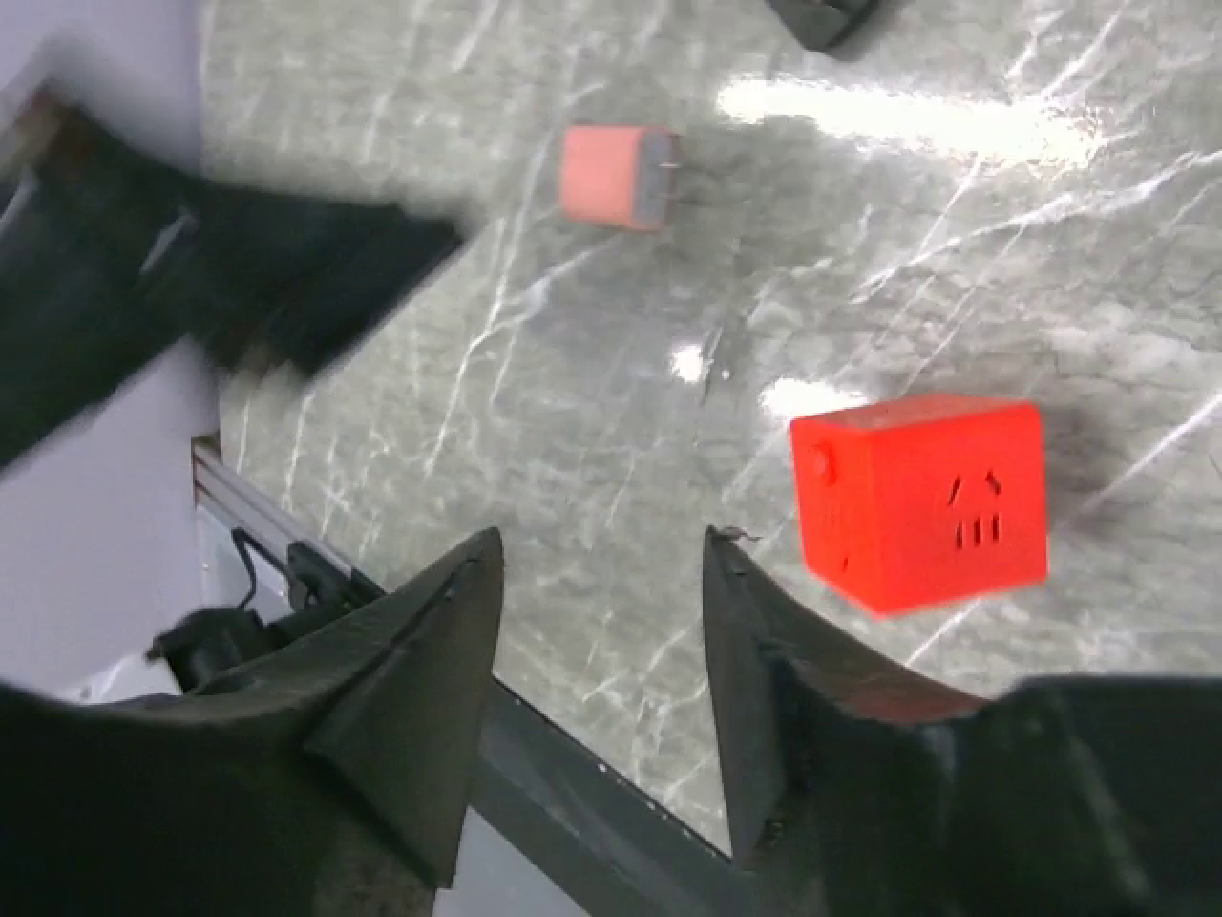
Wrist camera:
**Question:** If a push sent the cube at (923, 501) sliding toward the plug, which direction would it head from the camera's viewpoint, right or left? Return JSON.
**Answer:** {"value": "left"}

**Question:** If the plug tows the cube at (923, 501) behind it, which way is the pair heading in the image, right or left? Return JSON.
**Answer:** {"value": "left"}

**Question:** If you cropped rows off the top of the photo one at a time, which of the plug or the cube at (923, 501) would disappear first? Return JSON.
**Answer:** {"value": "the plug"}

